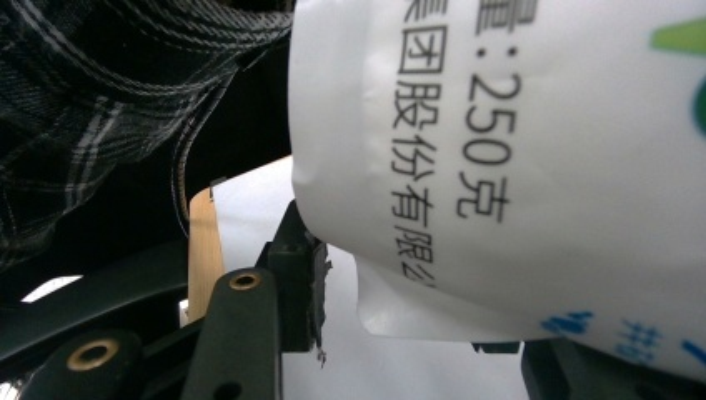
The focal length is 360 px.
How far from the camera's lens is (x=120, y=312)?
331 mm

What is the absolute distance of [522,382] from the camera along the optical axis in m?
0.161

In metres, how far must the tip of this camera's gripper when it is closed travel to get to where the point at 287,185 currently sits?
0.266

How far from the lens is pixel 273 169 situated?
40.4 centimetres

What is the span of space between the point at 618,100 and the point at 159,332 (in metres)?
0.404

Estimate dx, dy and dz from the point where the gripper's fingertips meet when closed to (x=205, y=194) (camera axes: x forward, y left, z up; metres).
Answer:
(0.318, 0.183, 0.013)

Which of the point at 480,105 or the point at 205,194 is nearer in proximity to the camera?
the point at 480,105

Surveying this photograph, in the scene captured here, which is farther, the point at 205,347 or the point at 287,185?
the point at 287,185

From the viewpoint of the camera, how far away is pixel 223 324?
61mm

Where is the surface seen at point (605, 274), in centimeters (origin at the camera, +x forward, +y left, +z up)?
(4.5, -3.2, -0.9)

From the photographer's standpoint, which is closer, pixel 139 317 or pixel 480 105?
pixel 480 105

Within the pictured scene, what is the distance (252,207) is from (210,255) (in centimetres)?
5.8

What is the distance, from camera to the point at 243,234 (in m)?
0.318

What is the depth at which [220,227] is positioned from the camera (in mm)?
341

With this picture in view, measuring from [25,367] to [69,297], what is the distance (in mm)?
63

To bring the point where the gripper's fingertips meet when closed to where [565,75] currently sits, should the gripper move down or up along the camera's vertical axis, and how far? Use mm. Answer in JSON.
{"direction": "up", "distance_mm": 21}

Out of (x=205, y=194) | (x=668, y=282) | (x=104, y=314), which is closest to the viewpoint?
(x=668, y=282)

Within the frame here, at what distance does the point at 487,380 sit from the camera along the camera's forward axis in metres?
0.165

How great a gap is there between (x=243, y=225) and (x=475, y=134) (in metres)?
0.307

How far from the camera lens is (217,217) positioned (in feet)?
1.171

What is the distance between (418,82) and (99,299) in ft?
1.315

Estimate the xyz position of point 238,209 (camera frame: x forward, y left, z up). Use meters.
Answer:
(0.357, 0.112, -0.009)

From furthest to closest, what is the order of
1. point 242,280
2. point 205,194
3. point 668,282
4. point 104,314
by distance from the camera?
point 205,194
point 104,314
point 242,280
point 668,282

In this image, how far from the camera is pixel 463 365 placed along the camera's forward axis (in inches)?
6.83

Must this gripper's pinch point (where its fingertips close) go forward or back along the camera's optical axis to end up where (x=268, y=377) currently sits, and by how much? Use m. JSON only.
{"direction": "back", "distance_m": 0.061}

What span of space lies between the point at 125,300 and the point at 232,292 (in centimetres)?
33.5

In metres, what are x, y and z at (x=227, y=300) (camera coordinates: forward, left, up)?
(0.066, 0.023, -0.019)
